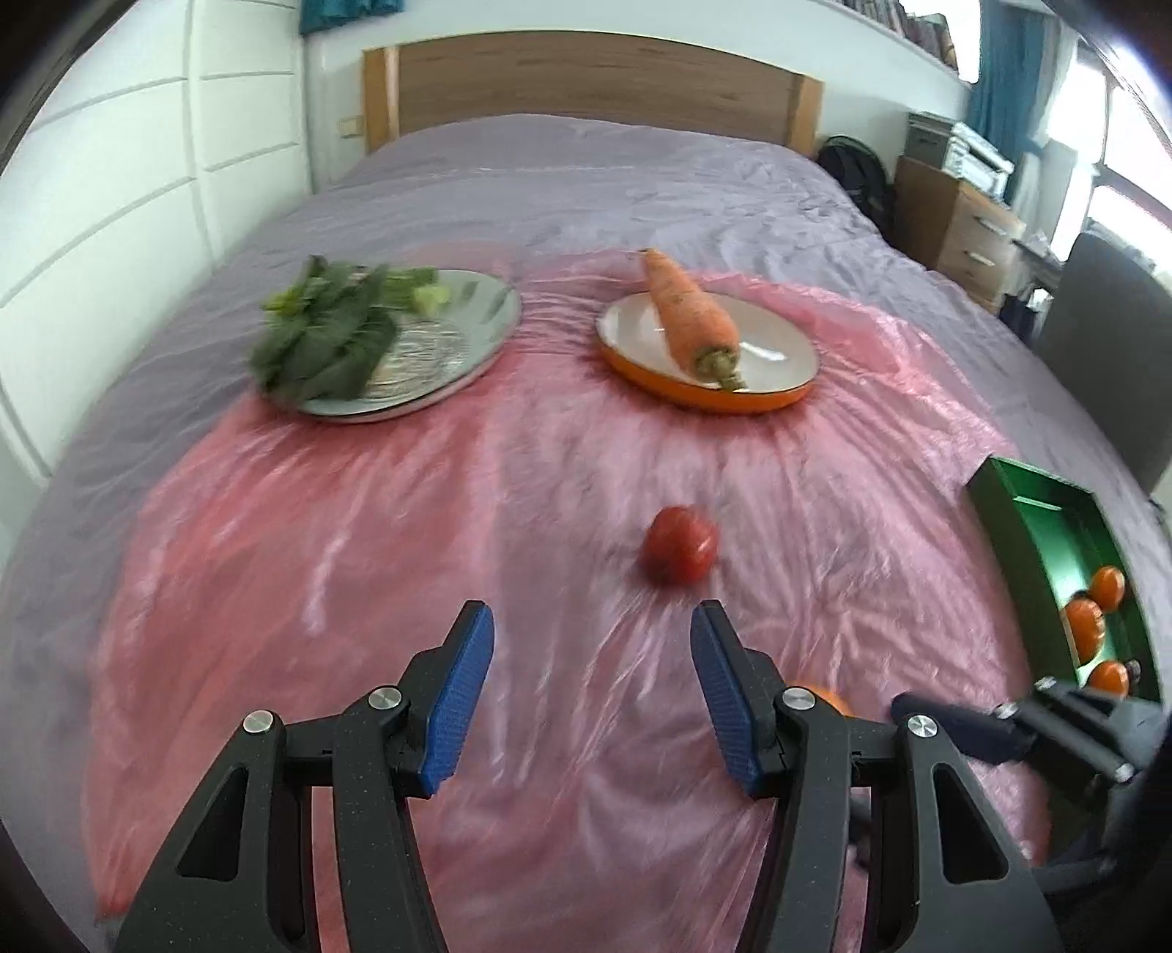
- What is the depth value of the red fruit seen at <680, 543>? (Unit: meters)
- I'd estimate 0.180 meters.
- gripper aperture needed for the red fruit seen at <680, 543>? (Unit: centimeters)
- Probably around 3.2 centimeters.
